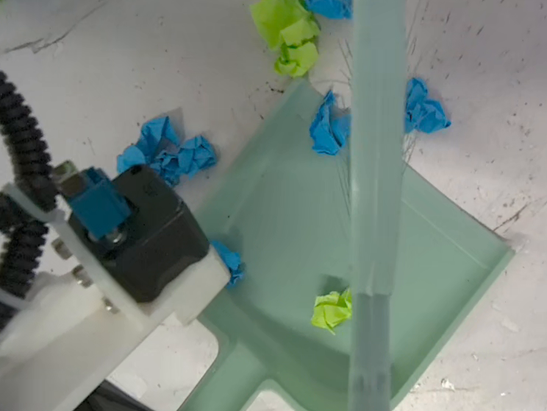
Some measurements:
Looking through the camera, the spot at (179,261) is about 7.0 in away.
The real-world distance between the spot at (24,6) and the spot at (179,261) is approximately 10.2 in.
The spot at (24,6) appears at a camera distance of 14.2 in.
The depth of the spot at (478,218) is 9.7 in.
The 3D distance between the spot at (478,218) and the spot at (254,37) comes to 6.2 in.
The actual distance between the spot at (486,155) and the spot at (327,46) is close to 4.0 in.
